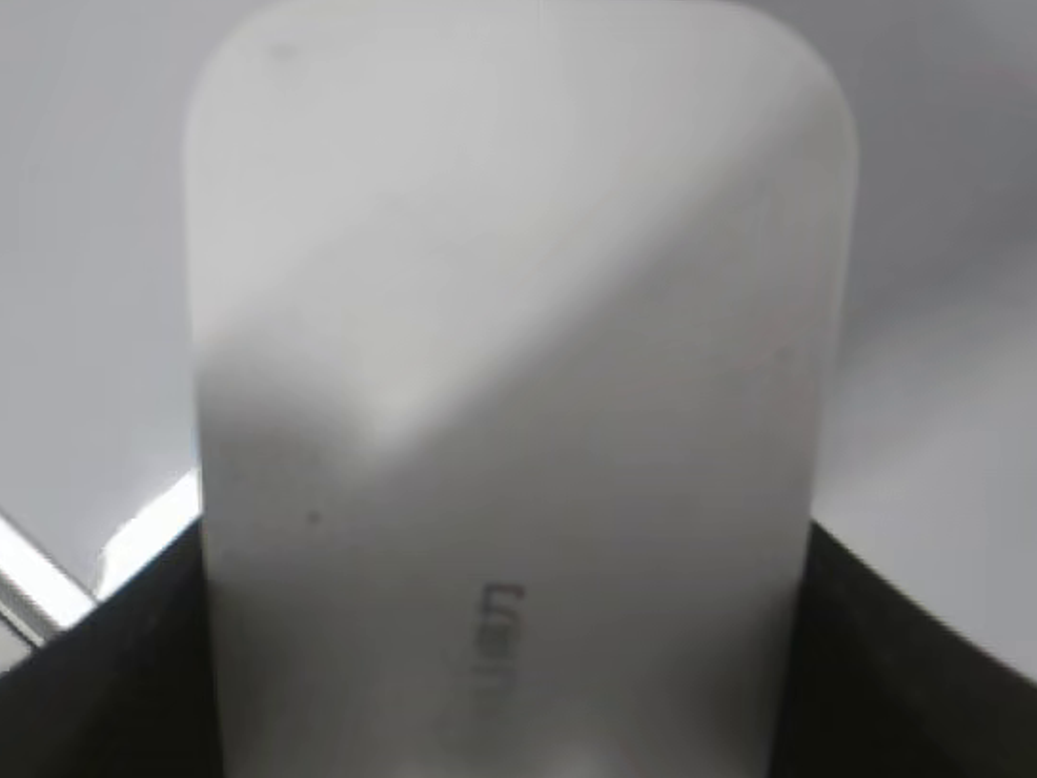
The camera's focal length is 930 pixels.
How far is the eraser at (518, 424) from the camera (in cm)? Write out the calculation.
Physical size ~ 5.8 cm
Endpoints: (199, 424), (818, 424)
Size in pixels = 818 - 199 = 619 px
Distance = focal length * physical size / size in pixels = 930 * 5.8 / 619 = 8.7 cm
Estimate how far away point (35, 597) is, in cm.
25.0
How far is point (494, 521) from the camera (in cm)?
8.9
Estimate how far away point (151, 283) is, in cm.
22.5
